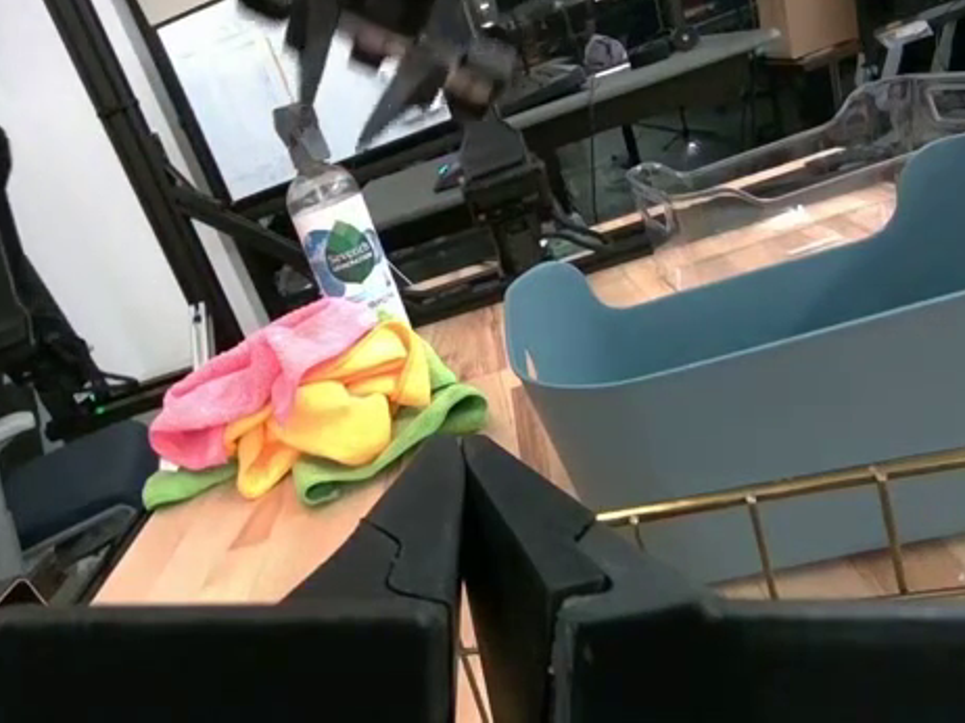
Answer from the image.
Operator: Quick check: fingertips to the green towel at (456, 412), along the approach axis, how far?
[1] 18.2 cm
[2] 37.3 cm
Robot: 2
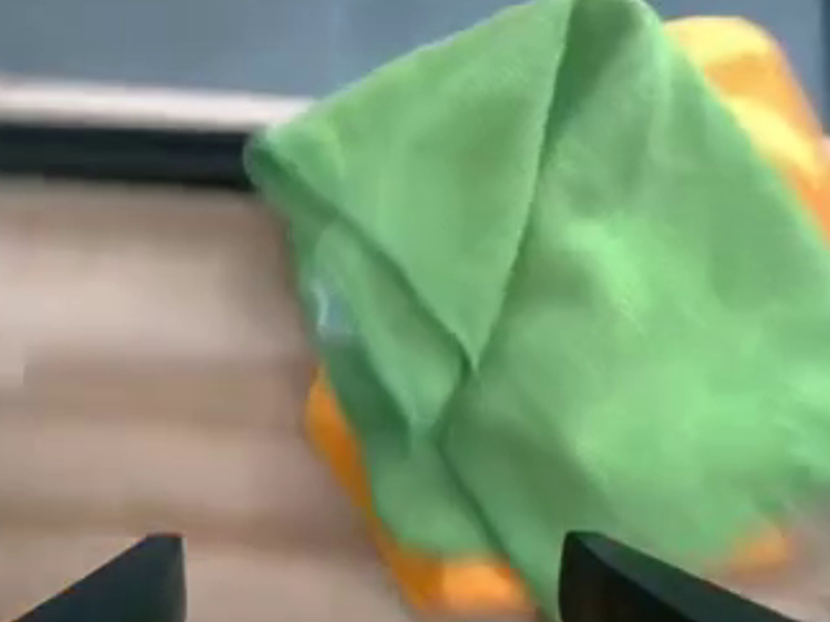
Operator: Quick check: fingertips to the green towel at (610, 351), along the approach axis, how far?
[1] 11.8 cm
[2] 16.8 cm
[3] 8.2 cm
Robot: 2
